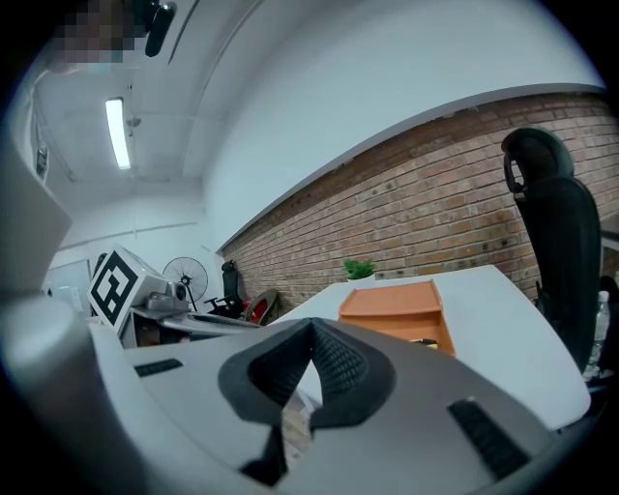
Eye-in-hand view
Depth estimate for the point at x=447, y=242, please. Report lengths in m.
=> 0.563
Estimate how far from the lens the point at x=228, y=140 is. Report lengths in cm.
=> 160.9
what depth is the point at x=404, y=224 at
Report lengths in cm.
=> 69.2
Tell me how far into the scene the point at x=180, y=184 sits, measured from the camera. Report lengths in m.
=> 2.455
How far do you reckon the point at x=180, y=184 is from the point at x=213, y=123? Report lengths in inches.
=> 67.1
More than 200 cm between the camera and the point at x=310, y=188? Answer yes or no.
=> no
